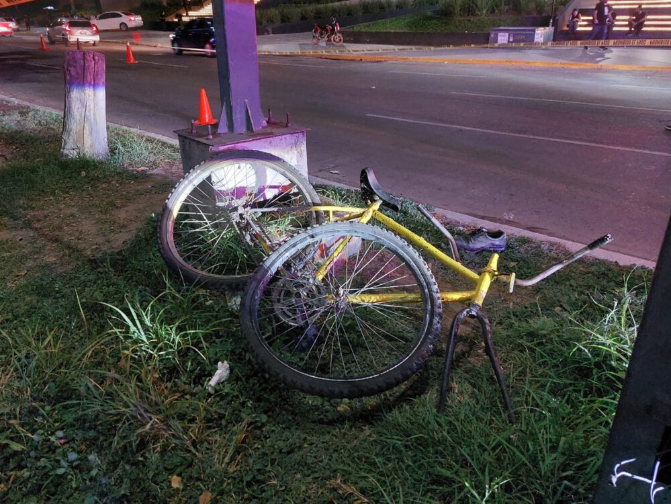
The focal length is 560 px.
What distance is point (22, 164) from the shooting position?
21.9 ft

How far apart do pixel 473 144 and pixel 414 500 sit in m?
6.88

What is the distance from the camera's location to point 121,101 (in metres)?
12.6

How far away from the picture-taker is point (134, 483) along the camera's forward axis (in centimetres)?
237

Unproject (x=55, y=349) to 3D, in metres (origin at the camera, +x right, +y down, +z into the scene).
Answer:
(-1.50, 0.52, 2.99)

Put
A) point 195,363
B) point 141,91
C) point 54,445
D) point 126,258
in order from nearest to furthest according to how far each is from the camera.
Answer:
point 54,445 < point 195,363 < point 126,258 < point 141,91

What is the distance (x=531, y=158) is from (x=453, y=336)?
576cm

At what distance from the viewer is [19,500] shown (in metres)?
2.30

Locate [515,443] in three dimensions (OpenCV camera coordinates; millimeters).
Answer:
(753, 802, 2344)

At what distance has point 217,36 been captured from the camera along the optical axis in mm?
4530

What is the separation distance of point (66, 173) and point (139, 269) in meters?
2.96

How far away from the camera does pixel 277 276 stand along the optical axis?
2856 millimetres

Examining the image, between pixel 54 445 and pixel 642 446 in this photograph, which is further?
pixel 54 445

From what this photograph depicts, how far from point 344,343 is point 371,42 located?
2738 centimetres

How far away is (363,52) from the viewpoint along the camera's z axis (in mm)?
24283

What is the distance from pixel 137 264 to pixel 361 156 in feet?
14.2

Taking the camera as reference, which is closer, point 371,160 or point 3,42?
point 371,160

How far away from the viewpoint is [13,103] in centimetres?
1191

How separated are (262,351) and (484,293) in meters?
1.15

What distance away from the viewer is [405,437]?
253 centimetres

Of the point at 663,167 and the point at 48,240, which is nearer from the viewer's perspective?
the point at 48,240

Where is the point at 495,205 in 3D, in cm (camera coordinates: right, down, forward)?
(166, -49, 583)

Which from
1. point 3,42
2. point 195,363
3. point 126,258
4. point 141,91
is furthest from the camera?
point 3,42
